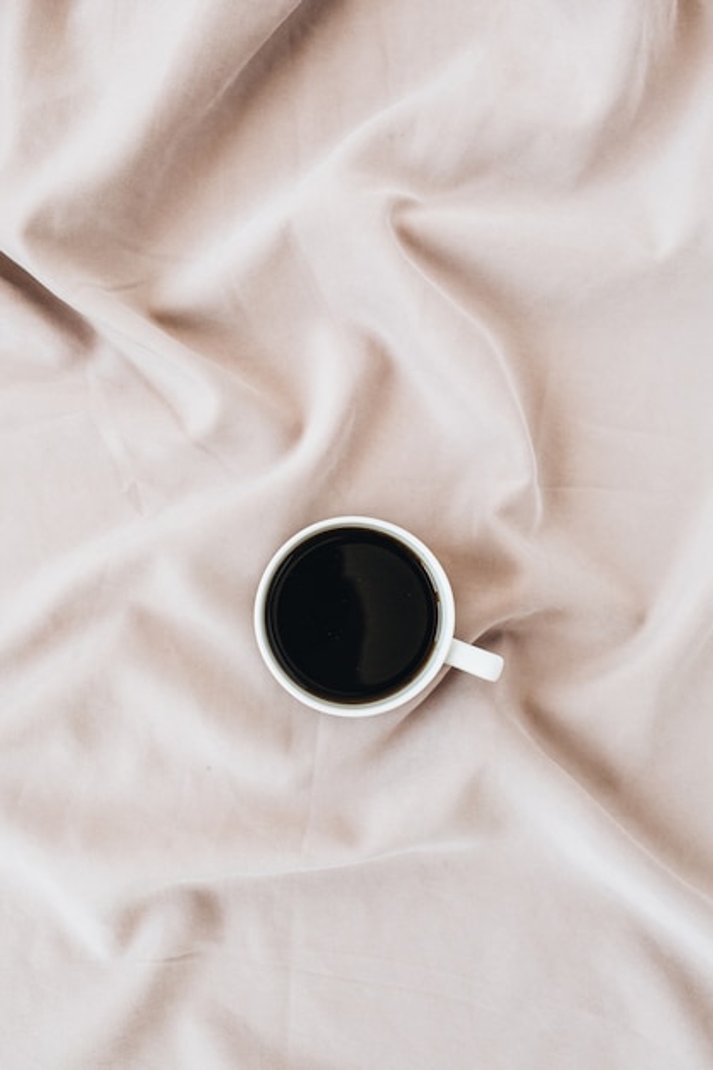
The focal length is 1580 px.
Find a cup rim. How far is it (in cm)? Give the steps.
Location: (440, 631)
Endpoints: (257, 643), (452, 597)
Apparent size = √((452 - 257)² + (643 - 597)²) = 200 px
Physical size ≈ 8.4 cm
Depth = focal length × physical size / apparent size = 1580 × 8.4 / 200 = 66.4 cm
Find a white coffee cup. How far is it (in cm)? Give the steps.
Location: (359, 590)
Endpoints: (260, 580), (501, 670)
Apparent size = √((501 - 260)² + (670 - 580)²) = 257 px
Physical size ≈ 11.0 cm
Depth = focal length × physical size / apparent size = 1580 × 11.0 / 257 = 67.6 cm
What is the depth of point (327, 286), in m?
0.707
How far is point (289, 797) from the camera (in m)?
0.693
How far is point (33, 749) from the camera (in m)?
0.698
